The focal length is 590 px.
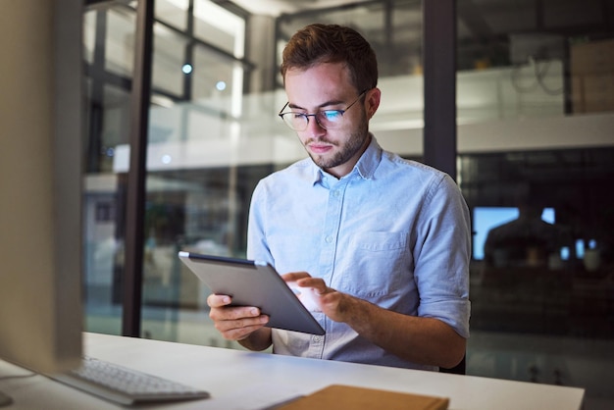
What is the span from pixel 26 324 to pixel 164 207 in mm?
2556

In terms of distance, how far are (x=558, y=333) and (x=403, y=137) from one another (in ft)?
3.16

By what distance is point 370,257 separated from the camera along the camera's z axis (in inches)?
54.5

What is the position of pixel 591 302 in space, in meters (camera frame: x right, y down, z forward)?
(1.06, 0.36, 2.19)

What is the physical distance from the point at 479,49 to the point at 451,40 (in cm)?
56

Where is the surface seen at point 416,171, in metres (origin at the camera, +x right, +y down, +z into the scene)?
(0.27, -0.08, 1.45)

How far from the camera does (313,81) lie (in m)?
1.43

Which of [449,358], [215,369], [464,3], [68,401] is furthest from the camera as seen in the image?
[464,3]

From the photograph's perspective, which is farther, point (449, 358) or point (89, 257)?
point (89, 257)

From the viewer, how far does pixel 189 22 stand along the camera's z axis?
3.07 metres

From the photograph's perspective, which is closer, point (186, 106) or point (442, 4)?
point (442, 4)

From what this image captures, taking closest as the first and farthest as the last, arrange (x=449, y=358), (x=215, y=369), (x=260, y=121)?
(x=215, y=369)
(x=449, y=358)
(x=260, y=121)

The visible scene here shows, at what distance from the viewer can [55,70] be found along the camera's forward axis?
1.88 ft

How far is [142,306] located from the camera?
122 inches

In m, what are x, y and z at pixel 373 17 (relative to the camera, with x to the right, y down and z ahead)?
(0.32, -0.90, 2.81)

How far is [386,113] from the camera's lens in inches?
95.0

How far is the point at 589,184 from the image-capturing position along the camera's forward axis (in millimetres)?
2152

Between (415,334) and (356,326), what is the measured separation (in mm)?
142

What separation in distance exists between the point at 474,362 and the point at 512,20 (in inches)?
56.0

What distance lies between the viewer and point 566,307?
7.39 ft

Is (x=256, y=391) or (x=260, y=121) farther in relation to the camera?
(x=260, y=121)

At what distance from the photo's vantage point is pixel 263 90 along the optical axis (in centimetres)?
306

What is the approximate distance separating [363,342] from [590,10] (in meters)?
1.71
